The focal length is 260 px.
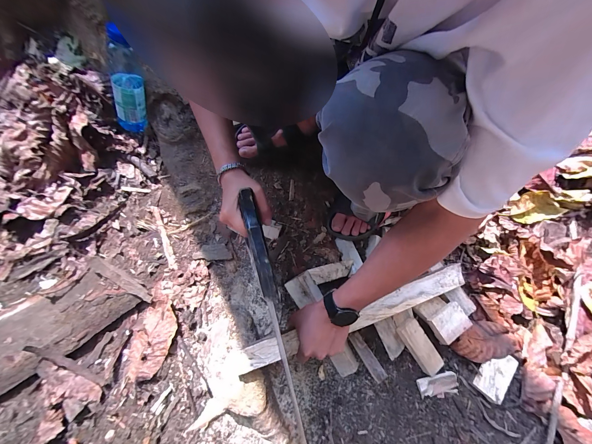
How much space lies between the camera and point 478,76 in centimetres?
19.2

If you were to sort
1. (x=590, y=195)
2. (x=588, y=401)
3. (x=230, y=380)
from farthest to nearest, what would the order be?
1. (x=590, y=195)
2. (x=588, y=401)
3. (x=230, y=380)

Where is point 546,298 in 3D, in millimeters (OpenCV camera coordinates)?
(559, 171, 573)

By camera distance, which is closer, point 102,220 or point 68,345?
point 68,345

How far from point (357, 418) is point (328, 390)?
0.072 m

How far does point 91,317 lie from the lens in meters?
0.523

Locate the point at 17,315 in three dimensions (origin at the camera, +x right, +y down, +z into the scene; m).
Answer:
(-0.570, 0.192, 0.524)

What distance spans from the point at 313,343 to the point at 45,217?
2.106 ft

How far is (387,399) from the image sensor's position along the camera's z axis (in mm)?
508

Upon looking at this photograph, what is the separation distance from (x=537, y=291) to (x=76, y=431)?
97.7cm

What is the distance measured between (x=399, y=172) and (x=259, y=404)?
1.452ft

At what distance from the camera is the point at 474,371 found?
52.6 cm

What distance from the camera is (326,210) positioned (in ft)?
2.050

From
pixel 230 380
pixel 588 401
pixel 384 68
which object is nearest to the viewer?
pixel 384 68

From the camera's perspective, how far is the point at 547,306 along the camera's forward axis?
57.2 centimetres

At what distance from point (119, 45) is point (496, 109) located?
649 millimetres

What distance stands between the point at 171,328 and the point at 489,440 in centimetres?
65.0

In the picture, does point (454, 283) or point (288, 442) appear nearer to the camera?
point (288, 442)

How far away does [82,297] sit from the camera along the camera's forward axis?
532 mm

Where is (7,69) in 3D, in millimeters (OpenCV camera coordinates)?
(-714, -377, 634)

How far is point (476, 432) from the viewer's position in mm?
494

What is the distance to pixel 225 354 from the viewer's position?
0.463 meters
